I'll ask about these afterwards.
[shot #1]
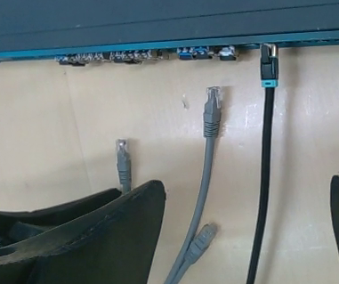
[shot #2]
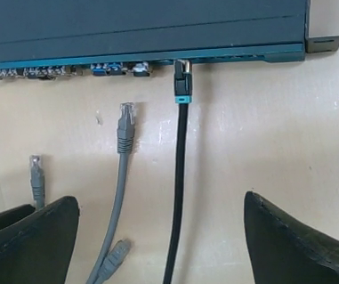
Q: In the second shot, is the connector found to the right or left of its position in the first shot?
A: Left
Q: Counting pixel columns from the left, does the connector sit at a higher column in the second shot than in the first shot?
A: No
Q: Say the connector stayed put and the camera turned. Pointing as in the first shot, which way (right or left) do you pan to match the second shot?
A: Right
